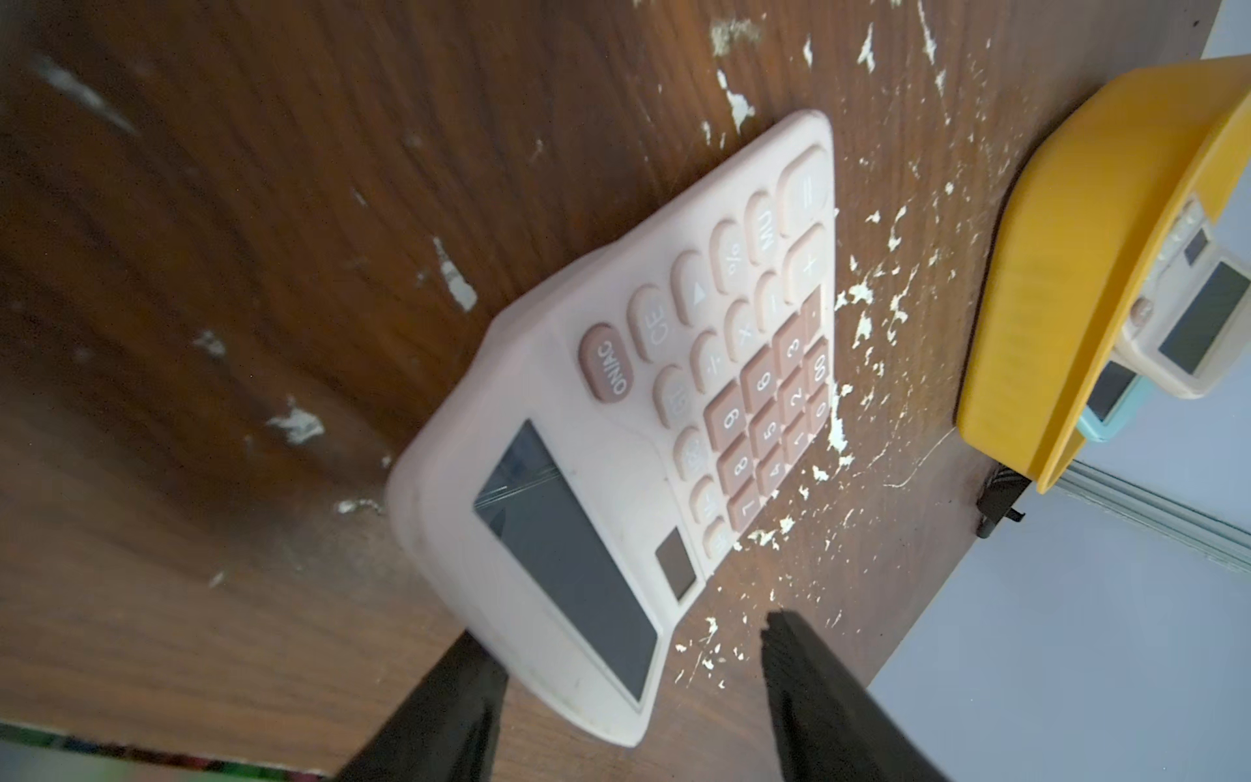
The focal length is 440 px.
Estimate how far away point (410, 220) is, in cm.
8.2
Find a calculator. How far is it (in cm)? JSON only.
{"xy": [623, 427], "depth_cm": 10.1}
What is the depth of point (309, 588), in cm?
9.8
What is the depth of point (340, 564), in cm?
10.0
